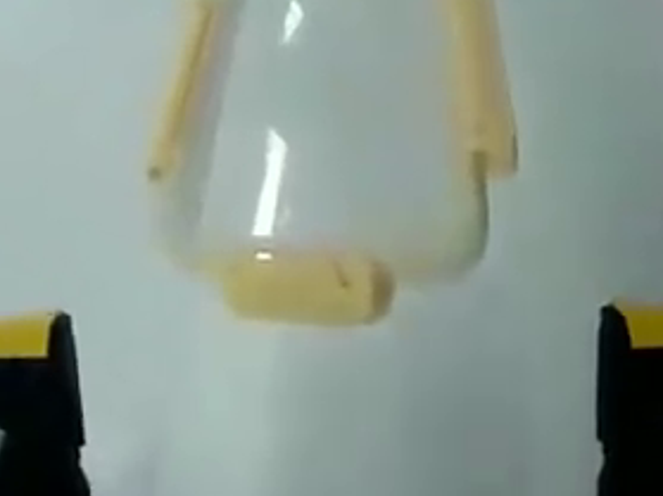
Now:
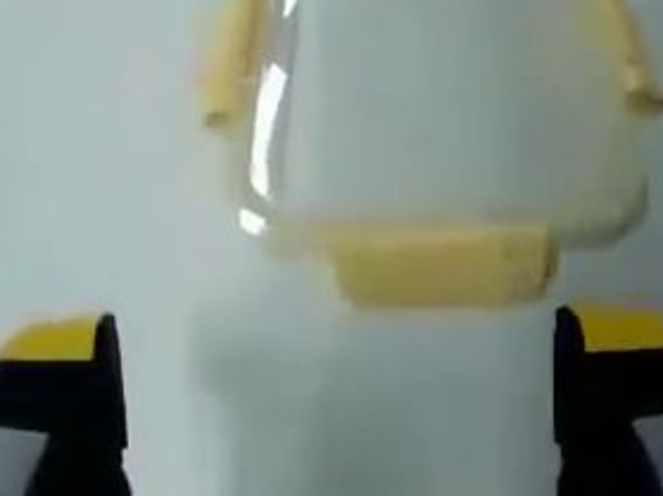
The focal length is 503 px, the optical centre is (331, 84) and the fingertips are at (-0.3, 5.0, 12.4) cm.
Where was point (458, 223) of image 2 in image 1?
[313, 256]
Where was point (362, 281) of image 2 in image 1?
[240, 298]
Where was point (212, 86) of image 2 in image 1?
[153, 145]
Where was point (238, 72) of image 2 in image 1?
[172, 135]
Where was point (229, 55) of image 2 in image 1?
[167, 120]
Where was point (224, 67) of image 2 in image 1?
[163, 130]
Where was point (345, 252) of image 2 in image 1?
[229, 275]
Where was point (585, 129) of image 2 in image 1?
[433, 183]
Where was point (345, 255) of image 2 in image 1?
[229, 277]
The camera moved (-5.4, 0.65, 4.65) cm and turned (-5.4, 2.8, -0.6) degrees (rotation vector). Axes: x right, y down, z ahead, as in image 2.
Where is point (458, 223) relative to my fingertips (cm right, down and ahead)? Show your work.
Same point in image 1: (313, 256)
Lens distortion: small
Corrected for the turn = (313, 256) rotated by (5.4, -2.8, 0.6) degrees = (288, 205)
Parallax in x = 288 - 458 = -170 px
Pixels from centre = 288 - 331 = -43 px
Depth = (focal length × move right - pixels from centre × move ahead) / parallax = (503 × (-5.4) - (-43) × 4.65) / (-170) = (-2716.2 - (-199.95)) / (-170) = -2516.25 / (-170) = 14.8 cm
Right of the camera ≈ 3.9 cm
Down from the camera ≈ 4.3 cm
From the fingertips = (right, down, depth) - fingertips = (3.9, 4.3, 14.8) - (-0.3, 5.0, 12.4) = (4.2, -0.7, 2.4) cm
Is that point where the fingertips would close? no
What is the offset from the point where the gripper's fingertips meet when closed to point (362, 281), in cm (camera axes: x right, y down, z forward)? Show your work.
Same point in image 1: (240, 298)
Lens distortion: large, but it has little effect on this depth
Corrected for the turn = (240, 298) rotated by (5.4, -2.8, 0.6) degrees = (216, 245)
Parallax in x = 216 - 362 = -146 px
Pixels from centre = 216 - 331 = -115 px
Depth = (focal length × move right - pixels from centre × move ahead) / parallax = (503 × (-5.4) - (-115) × 4.65) / (-146) = (-2716.2 - (-534.75)) / (-146) = -2181.45 / (-146) = 14.9 cm
Right of the camera ≈ 1.0 cm
Down from the camera ≈ 6.2 cm
From the fingertips = (right, down, depth) - fingertips = (1.0, 6.2, 14.9) - (-0.3, 5.0, 12.4) = (1.3, 1.2, 2.5) cm
Is that point where the fingertips would close? no
